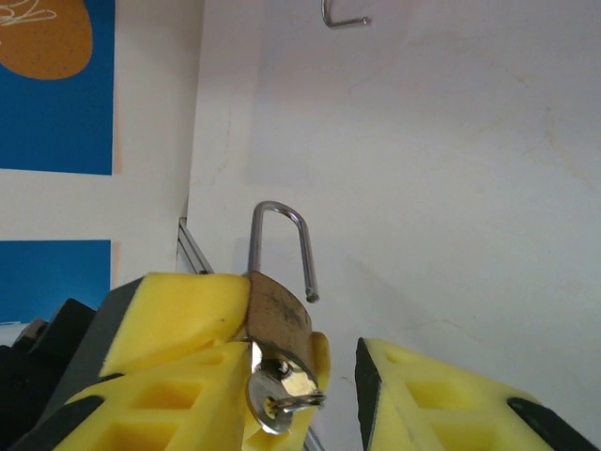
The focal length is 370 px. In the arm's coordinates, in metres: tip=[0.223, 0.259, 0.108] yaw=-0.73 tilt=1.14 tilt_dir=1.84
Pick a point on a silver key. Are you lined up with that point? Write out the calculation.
Silver key: pixel (282, 386)
Going straight down, the gripper lands at: (303, 357)
Gap right in the image ≈ -0.008 m
Gap up in the image ≈ -0.009 m
Image right, in the arm's axes = (cos(yaw), sin(yaw)) = (cos(-0.73), sin(-0.73)) = (0.745, -0.667)
Image up, in the arm's axes = (-sin(yaw), cos(yaw)) = (0.667, 0.745)
Move = gap right * image right + gap up * image up = -0.008 * (0.745, -0.667) + (-0.009) * (0.667, 0.745) = (-0.012, -0.001) m
Goal = tip + move = (0.223, 0.259) + (-0.012, -0.001) = (0.211, 0.258) m
Length of the move = sqrt((-0.012)^2 + (-0.001)^2) = 0.012 m
Lined up (within 0.02 m)? 0.012 < 0.02, so yes
